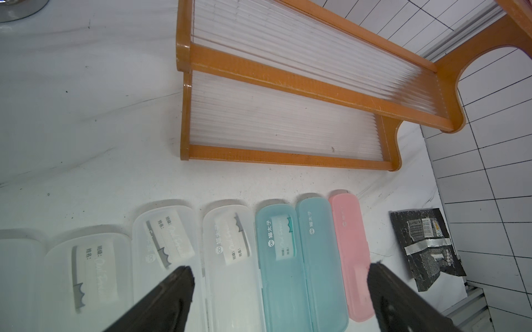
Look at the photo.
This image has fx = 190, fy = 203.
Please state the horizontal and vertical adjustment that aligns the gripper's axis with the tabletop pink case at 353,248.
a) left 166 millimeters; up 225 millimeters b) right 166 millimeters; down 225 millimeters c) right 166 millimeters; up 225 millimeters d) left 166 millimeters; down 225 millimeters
b
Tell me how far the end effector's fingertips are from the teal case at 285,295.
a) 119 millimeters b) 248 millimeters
b
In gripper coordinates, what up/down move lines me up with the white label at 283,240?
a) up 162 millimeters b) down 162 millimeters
b
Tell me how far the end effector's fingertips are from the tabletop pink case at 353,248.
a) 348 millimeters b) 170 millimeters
a
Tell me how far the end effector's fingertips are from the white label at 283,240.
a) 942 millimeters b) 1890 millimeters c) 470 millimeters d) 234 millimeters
d
